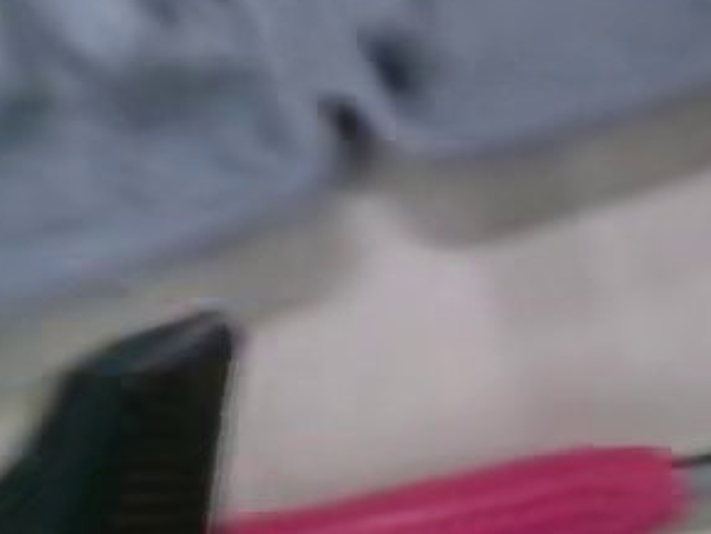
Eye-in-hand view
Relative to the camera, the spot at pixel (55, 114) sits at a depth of 195 millimeters.
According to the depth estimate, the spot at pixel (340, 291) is 193 millimeters from the camera.
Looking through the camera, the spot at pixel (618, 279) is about 202 millimeters away.
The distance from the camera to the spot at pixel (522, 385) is 191 millimeters.
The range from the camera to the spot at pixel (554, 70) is 211 millimeters.
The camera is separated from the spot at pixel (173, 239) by 179 millimeters.
